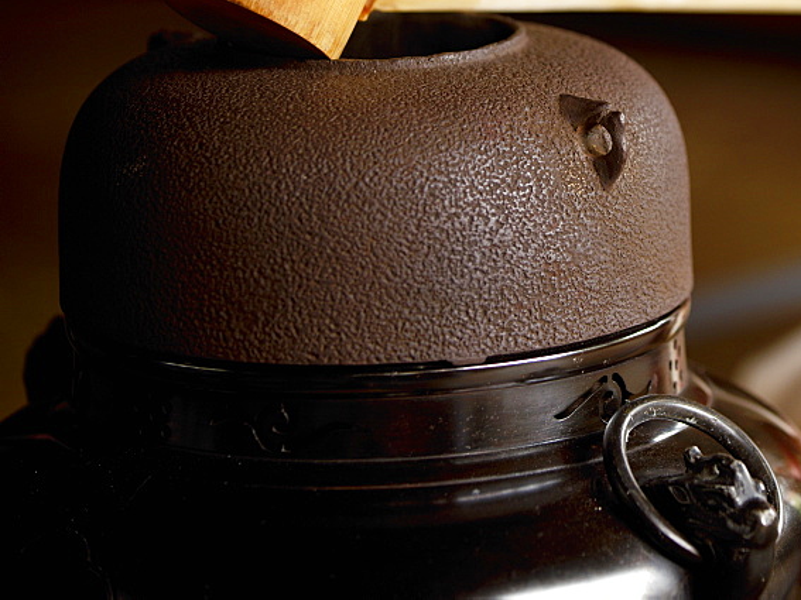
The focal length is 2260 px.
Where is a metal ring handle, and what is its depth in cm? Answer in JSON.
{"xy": [691, 420], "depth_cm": 75.0}
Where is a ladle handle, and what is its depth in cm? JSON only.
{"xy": [660, 2], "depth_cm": 82.5}
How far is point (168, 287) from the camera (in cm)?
72.6
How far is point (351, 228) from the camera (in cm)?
71.8
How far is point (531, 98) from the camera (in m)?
0.753
